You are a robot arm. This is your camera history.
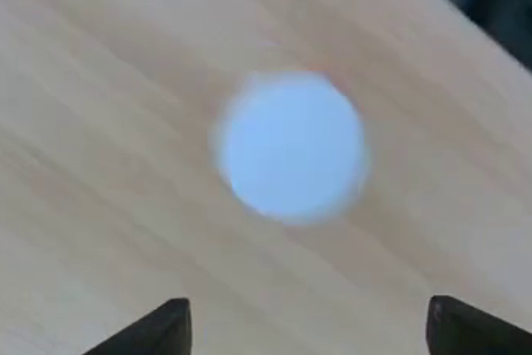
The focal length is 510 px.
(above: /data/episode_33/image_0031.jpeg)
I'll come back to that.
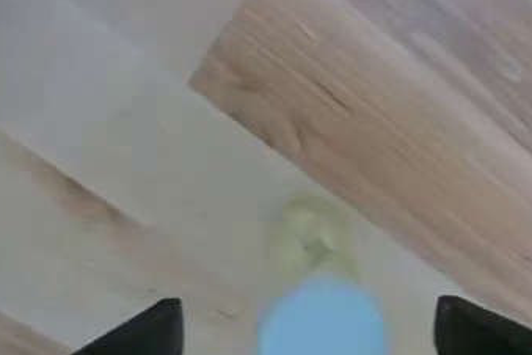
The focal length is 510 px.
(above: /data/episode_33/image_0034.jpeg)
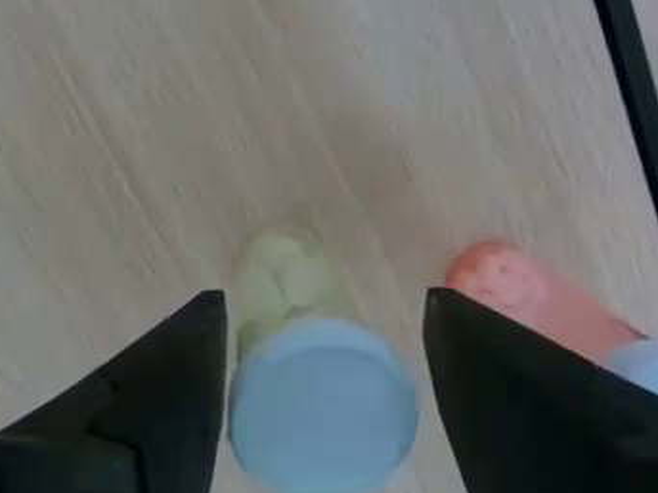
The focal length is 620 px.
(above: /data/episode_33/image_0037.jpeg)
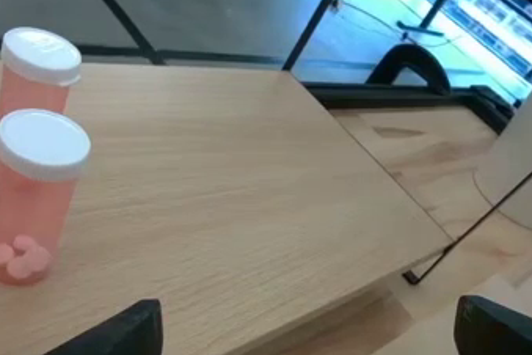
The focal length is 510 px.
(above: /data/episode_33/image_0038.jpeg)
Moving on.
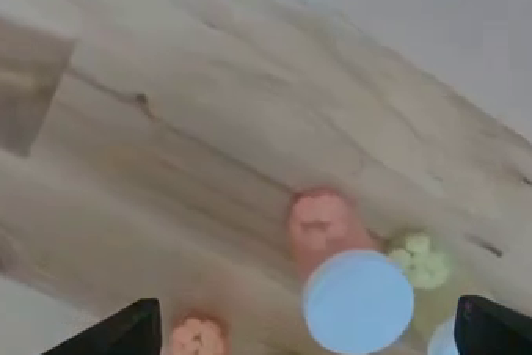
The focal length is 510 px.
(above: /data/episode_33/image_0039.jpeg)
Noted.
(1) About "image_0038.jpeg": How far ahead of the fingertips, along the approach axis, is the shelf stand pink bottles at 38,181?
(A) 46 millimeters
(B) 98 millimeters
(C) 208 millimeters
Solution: A
